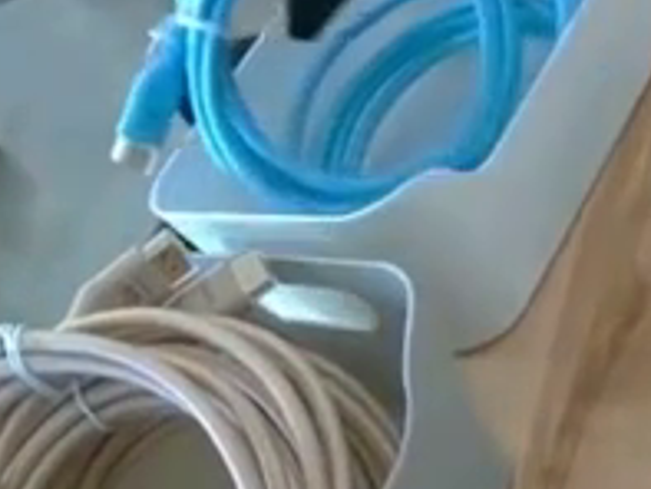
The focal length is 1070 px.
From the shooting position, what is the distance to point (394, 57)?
0.49m

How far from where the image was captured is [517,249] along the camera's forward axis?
40.0cm

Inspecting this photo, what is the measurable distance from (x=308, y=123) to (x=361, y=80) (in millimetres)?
30

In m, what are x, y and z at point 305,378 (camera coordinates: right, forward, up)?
(-0.006, 0.340, -0.043)

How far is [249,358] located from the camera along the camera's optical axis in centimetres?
34.5

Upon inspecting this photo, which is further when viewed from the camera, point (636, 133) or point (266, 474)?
point (636, 133)

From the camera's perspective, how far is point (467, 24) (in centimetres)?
48.0

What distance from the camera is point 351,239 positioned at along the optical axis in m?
0.37

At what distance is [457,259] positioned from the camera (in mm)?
387

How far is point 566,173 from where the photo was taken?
0.42 m

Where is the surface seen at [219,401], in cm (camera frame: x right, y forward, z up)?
(-3.4, 33.7, -5.0)

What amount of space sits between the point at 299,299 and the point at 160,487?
3.34 inches

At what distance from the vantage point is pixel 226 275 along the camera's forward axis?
0.37m

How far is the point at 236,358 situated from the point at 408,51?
194mm

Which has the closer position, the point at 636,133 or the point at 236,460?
the point at 236,460

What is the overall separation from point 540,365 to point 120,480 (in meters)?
0.16

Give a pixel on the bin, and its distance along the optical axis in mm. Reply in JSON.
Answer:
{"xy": [573, 94], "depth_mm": 418}
